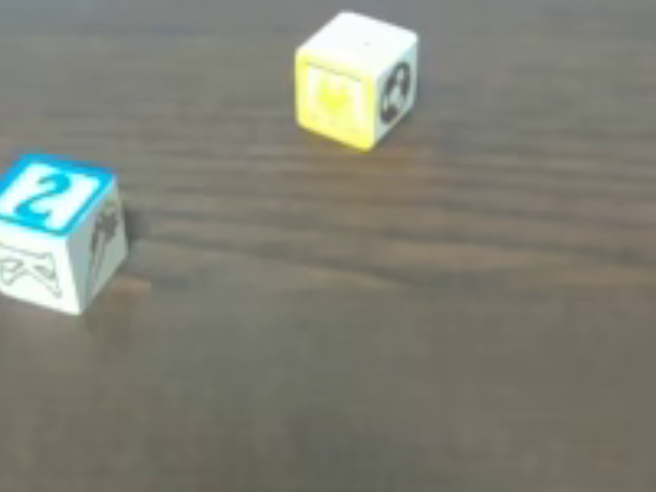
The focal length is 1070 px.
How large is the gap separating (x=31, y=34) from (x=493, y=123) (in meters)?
0.179

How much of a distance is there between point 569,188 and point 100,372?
16.4cm

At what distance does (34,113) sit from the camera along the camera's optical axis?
381 mm

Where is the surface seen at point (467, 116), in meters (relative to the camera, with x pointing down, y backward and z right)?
(-0.044, -0.383, 0.049)

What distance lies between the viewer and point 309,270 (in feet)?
1.054

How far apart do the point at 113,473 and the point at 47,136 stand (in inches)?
5.86

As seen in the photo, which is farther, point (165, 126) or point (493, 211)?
point (165, 126)

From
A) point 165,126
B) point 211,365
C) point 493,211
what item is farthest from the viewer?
point 165,126

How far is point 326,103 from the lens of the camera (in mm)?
363

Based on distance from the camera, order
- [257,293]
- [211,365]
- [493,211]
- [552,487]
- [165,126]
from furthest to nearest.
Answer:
[165,126], [493,211], [257,293], [211,365], [552,487]

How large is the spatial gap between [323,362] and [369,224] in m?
0.060

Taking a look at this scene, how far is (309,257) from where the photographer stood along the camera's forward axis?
32.5 cm

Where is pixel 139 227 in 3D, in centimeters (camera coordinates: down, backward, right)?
(-0.5, -33.4, -5.9)

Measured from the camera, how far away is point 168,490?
0.259m

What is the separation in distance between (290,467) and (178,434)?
31mm

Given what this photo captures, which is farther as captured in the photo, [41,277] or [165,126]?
[165,126]

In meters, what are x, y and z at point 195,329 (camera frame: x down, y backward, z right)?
(0.024, -0.302, -0.038)

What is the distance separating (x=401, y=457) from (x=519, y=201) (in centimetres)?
11.2

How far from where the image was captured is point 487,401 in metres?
0.284

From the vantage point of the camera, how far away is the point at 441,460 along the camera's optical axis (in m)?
0.268

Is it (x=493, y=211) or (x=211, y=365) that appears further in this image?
(x=493, y=211)

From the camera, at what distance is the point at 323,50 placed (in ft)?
1.168

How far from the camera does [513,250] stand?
32.9cm
